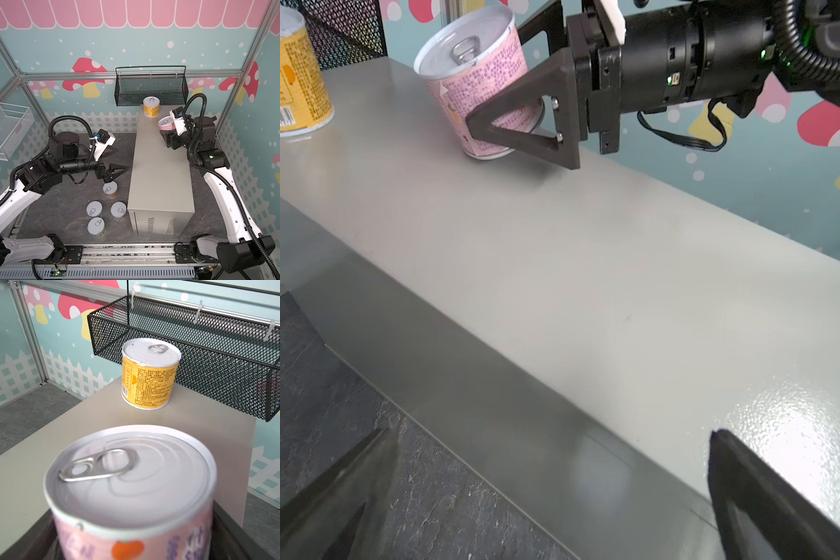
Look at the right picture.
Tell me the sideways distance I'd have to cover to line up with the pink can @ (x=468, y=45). left by 5.2 centimeters
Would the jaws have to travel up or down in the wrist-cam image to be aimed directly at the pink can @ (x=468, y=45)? up
